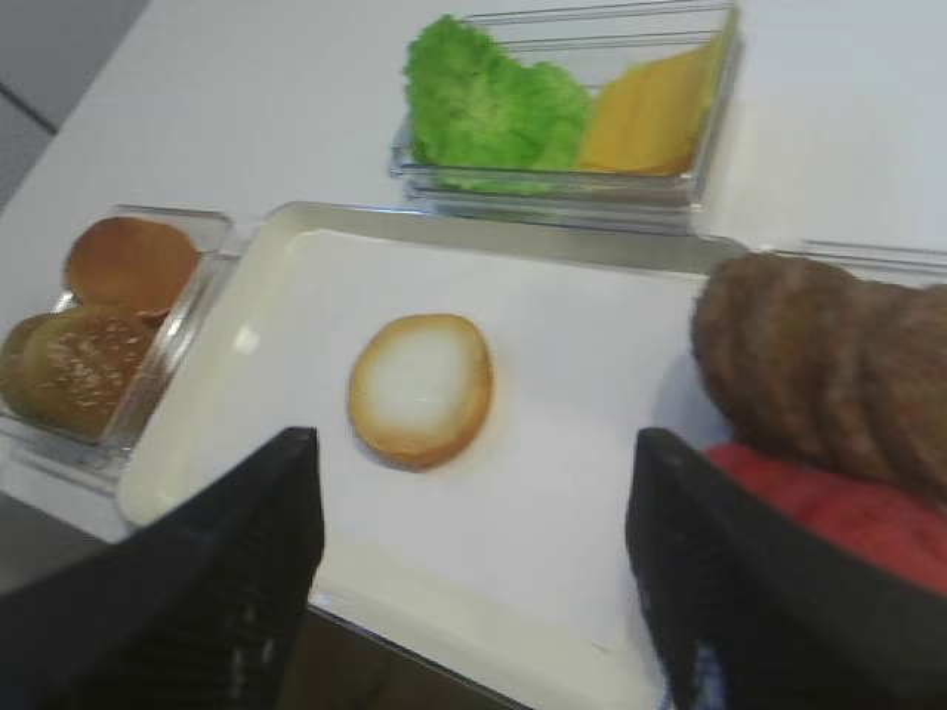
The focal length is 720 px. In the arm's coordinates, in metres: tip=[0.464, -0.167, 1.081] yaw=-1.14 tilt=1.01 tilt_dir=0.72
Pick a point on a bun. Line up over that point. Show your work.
Bun: at (422, 376)
Where the gripper would land: (705, 674)
Gap right in the picture ≈ -0.132 m
Gap up in the picture ≈ 0.162 m
Picture right, in the arm's axes = (cos(yaw), sin(yaw)) = (cos(-1.14), sin(-1.14)) = (0.418, -0.909)
Picture up, in the arm's axes = (-sin(yaw), cos(yaw)) = (0.909, 0.418)
Move = gap right * picture right + gap up * picture up = -0.132 * (0.418, -0.909) + 0.162 * (0.909, 0.418) = (0.092, 0.188) m
Goal = tip + move = (0.464, -0.167) + (0.092, 0.188) = (0.556, 0.021) m
Distance to move = sqrt(0.092^2 + 0.188^2) = 0.209 m
Lined up before moving (within 0.02 m)? 0.209 >= 0.02, so no
